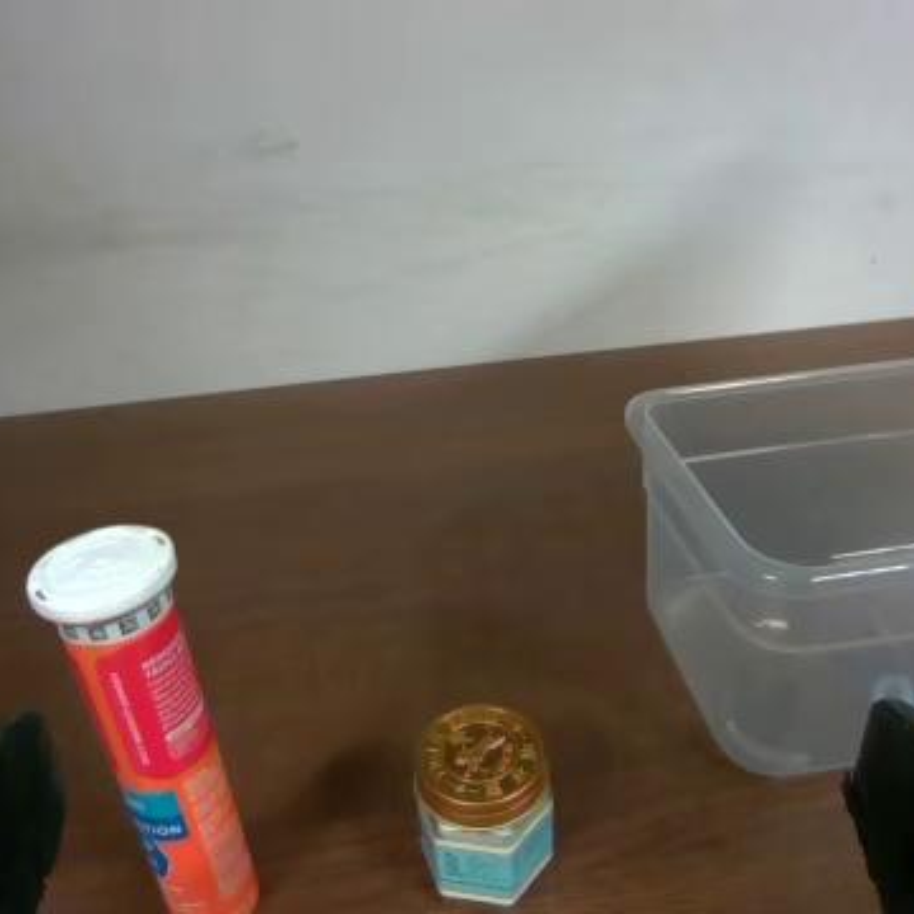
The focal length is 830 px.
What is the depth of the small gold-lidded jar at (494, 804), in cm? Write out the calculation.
Physical span ≈ 3.9 cm
Endpoints: (420, 804), (552, 804)
Apparent span = 552 − 420 = 132 px
Depth = focal length × physical span / apparent span = 830 × 3.9 / 132 = 24.5 cm
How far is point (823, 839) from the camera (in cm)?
27.2
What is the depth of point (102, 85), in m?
0.514
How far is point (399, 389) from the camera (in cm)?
60.4
